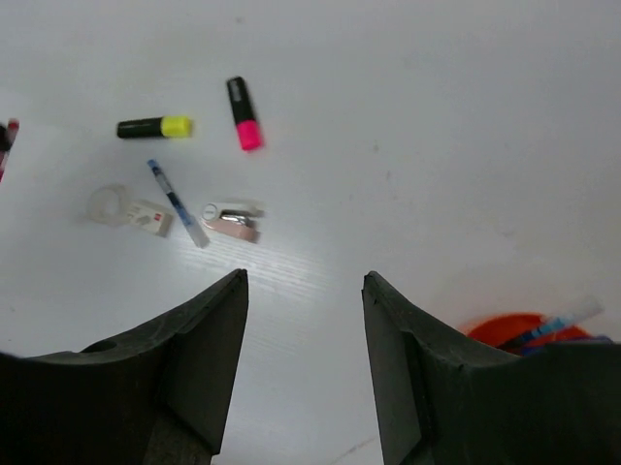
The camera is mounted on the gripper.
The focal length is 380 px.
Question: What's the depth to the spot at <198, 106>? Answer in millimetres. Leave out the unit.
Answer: 516

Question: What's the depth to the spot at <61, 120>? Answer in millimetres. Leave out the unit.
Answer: 552

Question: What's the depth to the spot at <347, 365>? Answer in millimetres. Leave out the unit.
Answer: 416

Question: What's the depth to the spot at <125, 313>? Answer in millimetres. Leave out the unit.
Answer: 474

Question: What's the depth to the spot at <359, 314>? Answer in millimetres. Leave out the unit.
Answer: 425

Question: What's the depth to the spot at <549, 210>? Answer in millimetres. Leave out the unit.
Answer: 412

